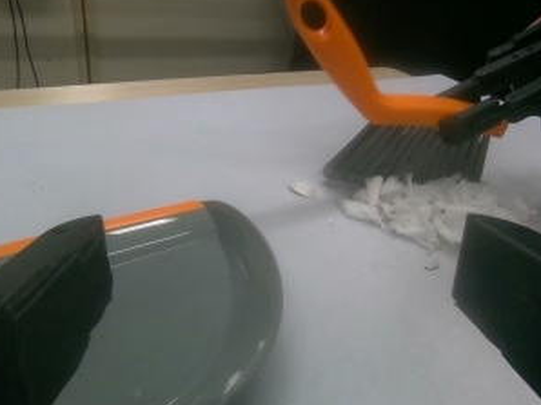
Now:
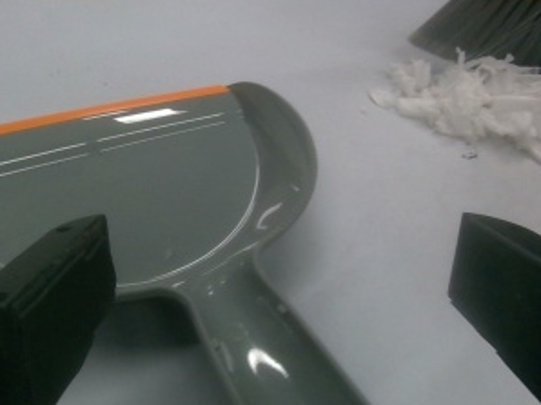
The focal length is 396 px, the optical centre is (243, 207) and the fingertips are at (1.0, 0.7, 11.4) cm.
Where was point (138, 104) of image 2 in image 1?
[122, 222]
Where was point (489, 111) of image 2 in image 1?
[442, 218]
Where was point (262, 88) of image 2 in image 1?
[228, 205]
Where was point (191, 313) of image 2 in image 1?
out of view
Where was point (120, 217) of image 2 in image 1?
[96, 349]
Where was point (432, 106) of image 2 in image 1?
[394, 213]
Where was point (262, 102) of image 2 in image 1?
[233, 222]
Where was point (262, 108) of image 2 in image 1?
[234, 227]
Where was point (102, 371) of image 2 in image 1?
out of view
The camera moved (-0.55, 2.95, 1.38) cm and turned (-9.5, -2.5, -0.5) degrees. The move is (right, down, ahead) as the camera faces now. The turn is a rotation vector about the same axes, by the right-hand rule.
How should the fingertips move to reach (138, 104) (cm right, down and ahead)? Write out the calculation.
In image 1: (122, 222)
Lens distortion: small
Without the rotation = (122, 222) rotated by (9.5, 2.5, 0.5) degrees = (140, 155)
Disparity in y = 155 − 104 = 51 px
Pixels from centre = 155 − 207 = -52 px
Depth = (focal length × move down − pixels from centre × move ahead) / disparity = (396 × 2.95 − (-52) × 1.38) / 51 = (1168.2 − (-71.76)) / 51 = 1239.96 / 51 = 24.3 cm
Right of the camera = (x − centre x) × depth / focal length = (138 − 243) × 24.3 / 396 = -6.4 cm
Down from the camera = (y − centre y) × depth / focal length = (104 − 207) × 24.3 / 396 = -6.3 cm
Offset = (right, down, depth) − fingertips = (-6.4, -6.3, 24.3) − (1.0, 0.7, 11.4) = (-7.4, -7.0, 12.9) cm
Between the fingers? no
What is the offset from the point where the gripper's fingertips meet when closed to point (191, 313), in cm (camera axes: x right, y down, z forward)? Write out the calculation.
In image 1: out of view, so can't triangulate
Depth ≈ 14.1 cm
Right of the camera = (x − centre x) × depth / focal length = (191 − 243) × 14.1 / 396 = -1.9 cm
Down from the camera = (y − centre y) × depth / focal length = (313 − 207) × 14.1 / 396 = 3.8 cm
Offset = (right, down, depth) − fingertips = (-1.9, 3.8, 14.1) − (1.0, 0.7, 11.4) = (-2.9, 3.1, 2.7) cm
Between the fingers? no
